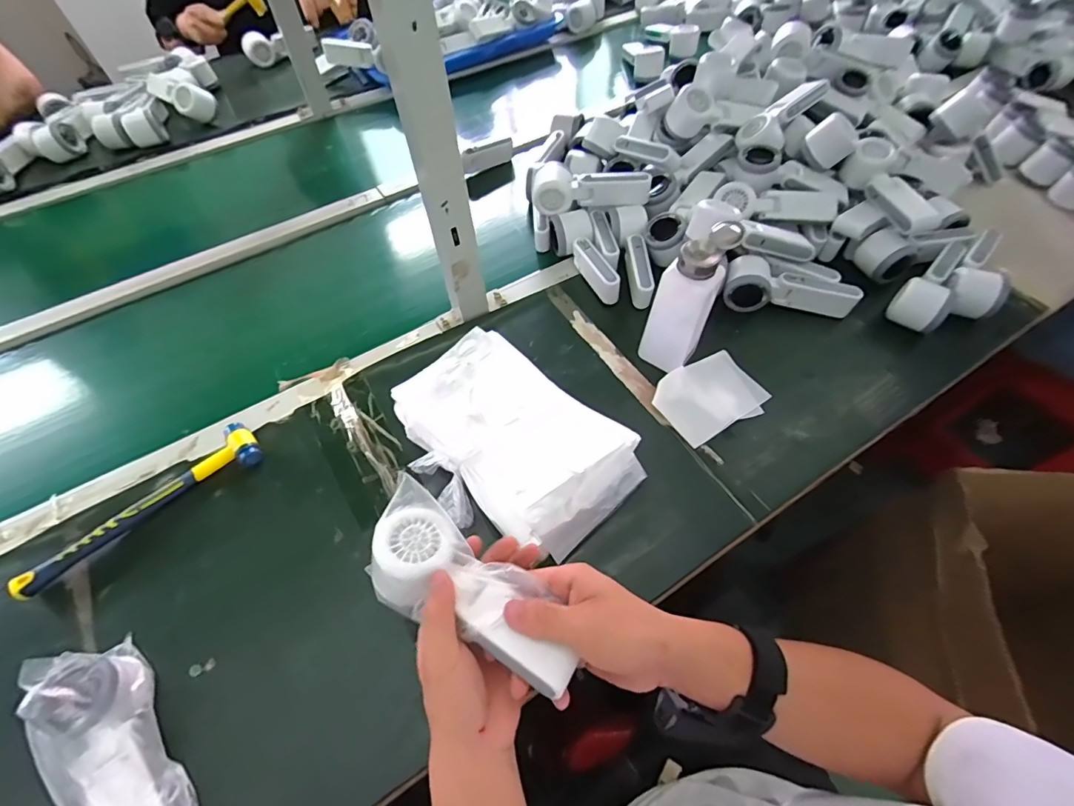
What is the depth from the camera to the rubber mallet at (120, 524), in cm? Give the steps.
Edges: (6, 585), (254, 436)
Actual size parallel to the image plane ≈ 31.2 cm
Size in pixels = √((254 − 6)² + (585 − 436)²) = 289 px
Focal length ≈ 470 px
Depth = focal length × actual size ÷ size in pixels = 470 × 31.2 ÷ 289 = 50.7 cm
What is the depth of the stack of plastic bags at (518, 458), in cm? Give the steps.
Edges: (444, 354), (605, 520)
Actual size parallel to the image plane ≈ 24.9 cm
Size in pixels = √((605 − 444)² + (520 − 354)²) = 231 px
Depth = focal length × actual size ÷ size in pixels = 470 × 24.9 ÷ 231 = 50.7 cm
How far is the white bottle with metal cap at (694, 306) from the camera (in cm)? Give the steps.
Edges: (726, 221), (660, 369)
Actual size parallel to the image plane ≈ 18.4 cm
Size in pixels = √((726 − 660)² + (369 − 221)²) = 162 px
Depth = focal length × actual size ÷ size in pixels = 470 × 18.4 ÷ 162 = 53.4 cm
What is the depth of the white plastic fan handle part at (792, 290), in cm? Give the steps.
Edges: (724, 283), (863, 292)
Actual size parallel to the image plane ≈ 18.5 cm
Size in pixels = √((863 − 724)² + (292 − 283)²) = 139 px
Depth = focal length × actual size ÷ size in pixels = 470 × 18.5 ÷ 139 = 62.6 cm
